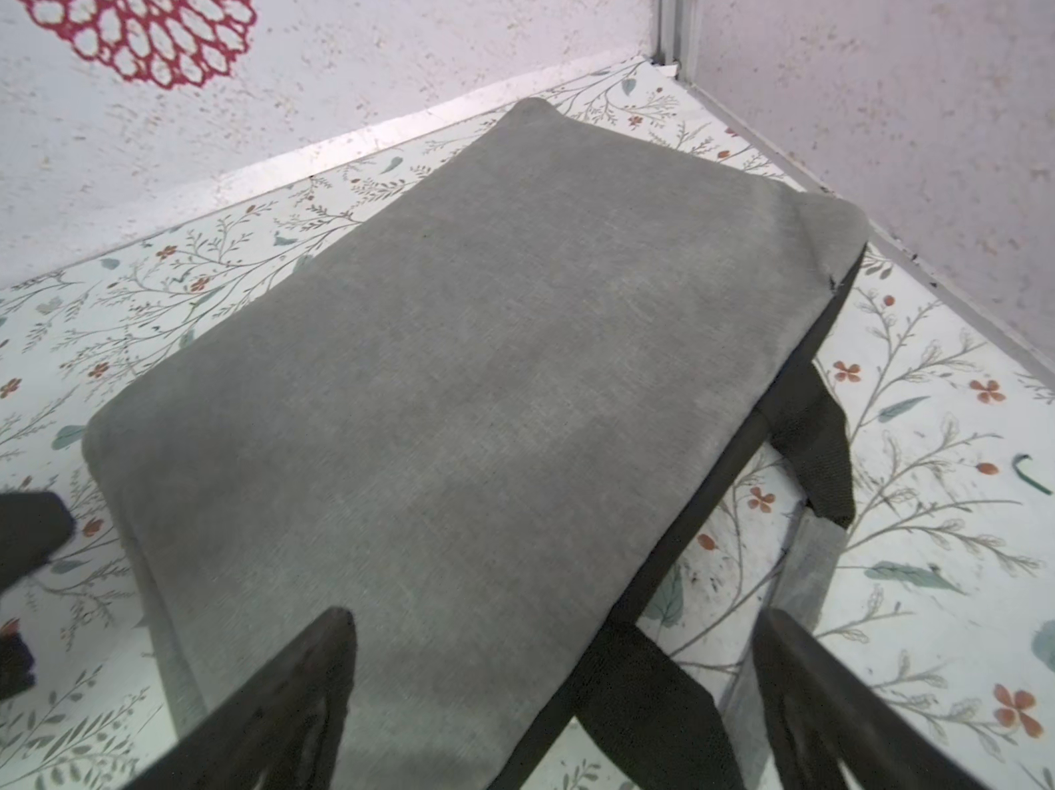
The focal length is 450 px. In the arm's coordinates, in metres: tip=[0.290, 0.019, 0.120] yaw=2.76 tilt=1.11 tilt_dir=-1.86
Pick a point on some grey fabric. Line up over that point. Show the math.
Grey fabric: pixel (429, 447)
Spot straight below the gripper: (604, 687)
Offset right in the picture ≈ -0.079 m
Offset up in the picture ≈ 0.092 m
Picture right, in the arm's axes = (cos(yaw), sin(yaw)) = (cos(2.76), sin(2.76)) = (-0.928, 0.372)
Picture up, in the arm's axes = (-sin(yaw), cos(yaw)) = (-0.372, -0.928)
Move = offset right × picture right + offset up × picture up = -0.079 × (-0.928, 0.372) + 0.092 × (-0.372, -0.928) = (0.039, -0.115) m
Target = tip + move = (0.290, 0.019) + (0.039, -0.115) = (0.329, -0.096) m
Distance to move = √(0.039² + (-0.115)²) = 0.121 m
Already lined up (within 0.02 m)? 0.121 ≥ 0.02, so no
